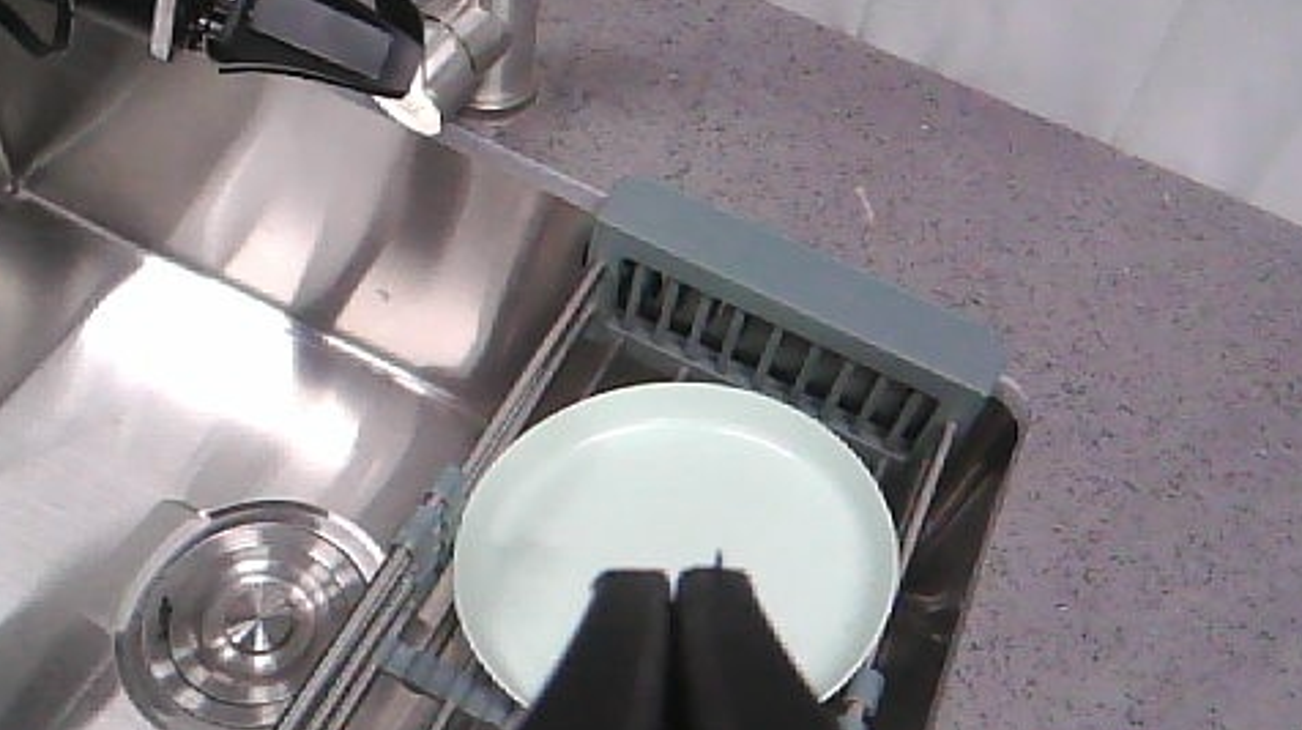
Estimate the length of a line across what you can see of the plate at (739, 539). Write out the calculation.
True span ≈ 18.1 cm
Edges: (456, 547), (896, 535)
Span in the image = sqrt((896 - 456)^2 + (547 - 535)^2) = 440 px
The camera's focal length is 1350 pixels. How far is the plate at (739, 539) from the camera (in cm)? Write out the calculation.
Depth = focal length * true span / span in the image = 1350 * 18.1 / 440 = 55.5 cm
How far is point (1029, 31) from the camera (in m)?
0.668
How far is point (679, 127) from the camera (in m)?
0.651
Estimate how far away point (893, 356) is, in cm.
58.9
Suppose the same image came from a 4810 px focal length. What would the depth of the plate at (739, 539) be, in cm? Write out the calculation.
Depth = focal length * true span / span in the image = 4810 * 18.1 / 440 = 197.9 cm
